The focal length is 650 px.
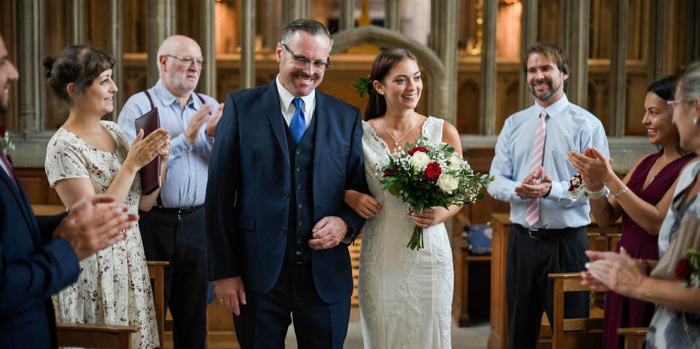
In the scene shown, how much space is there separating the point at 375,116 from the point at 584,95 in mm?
3721

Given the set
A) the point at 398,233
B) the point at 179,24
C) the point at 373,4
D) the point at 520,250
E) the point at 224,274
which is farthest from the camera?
the point at 373,4

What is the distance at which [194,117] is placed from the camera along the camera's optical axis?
131 inches

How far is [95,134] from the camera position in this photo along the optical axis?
2.65m

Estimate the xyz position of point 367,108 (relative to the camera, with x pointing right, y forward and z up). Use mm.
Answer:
(80, 3006, 305)

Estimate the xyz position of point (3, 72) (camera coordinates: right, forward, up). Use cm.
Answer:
(-98, 184, 29)

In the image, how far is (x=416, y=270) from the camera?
274 cm

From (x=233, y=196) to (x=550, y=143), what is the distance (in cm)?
181

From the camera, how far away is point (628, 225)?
8.91 feet

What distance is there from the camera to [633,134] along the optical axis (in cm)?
749

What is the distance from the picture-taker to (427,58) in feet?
20.1

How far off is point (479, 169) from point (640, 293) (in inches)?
161

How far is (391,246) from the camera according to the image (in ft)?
9.06

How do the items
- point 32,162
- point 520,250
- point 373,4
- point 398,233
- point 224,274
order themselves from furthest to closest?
1. point 373,4
2. point 32,162
3. point 520,250
4. point 398,233
5. point 224,274

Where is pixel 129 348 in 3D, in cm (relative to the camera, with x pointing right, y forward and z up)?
(-77, 226, -61)

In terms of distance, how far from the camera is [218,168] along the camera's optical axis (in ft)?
7.75

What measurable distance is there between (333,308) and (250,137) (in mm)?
703

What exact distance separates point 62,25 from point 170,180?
5.65m

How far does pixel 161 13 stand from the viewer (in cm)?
581

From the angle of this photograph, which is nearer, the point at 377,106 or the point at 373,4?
the point at 377,106

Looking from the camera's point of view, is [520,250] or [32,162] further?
[32,162]

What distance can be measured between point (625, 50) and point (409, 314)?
4613 millimetres

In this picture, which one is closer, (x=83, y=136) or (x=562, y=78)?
(x=83, y=136)
